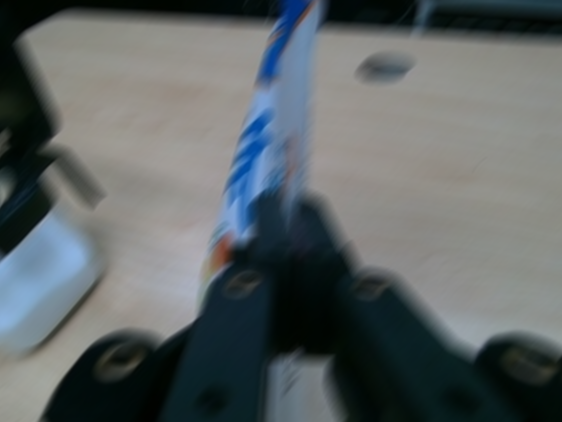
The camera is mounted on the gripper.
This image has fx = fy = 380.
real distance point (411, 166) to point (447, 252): 79 mm
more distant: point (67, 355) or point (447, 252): point (447, 252)
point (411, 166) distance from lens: 289 mm
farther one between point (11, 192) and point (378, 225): point (378, 225)
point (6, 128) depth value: 196 mm
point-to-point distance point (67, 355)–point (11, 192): 95 mm
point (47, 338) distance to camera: 212 mm
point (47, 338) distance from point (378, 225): 213 mm
